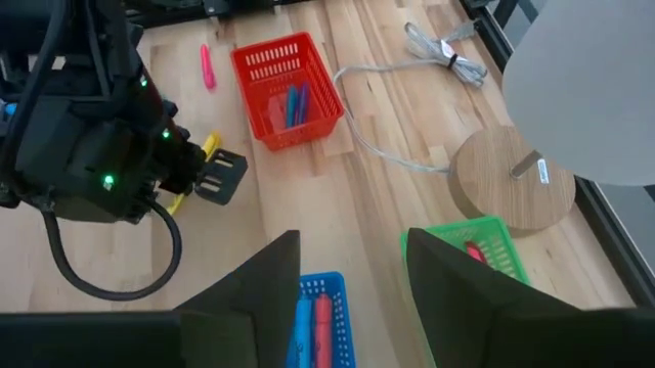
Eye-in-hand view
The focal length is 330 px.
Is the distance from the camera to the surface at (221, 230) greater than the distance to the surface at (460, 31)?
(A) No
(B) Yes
(A)
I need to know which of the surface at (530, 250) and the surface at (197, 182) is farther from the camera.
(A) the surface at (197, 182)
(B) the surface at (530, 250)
(B)
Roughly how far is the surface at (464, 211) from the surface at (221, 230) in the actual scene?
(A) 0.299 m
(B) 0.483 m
(A)
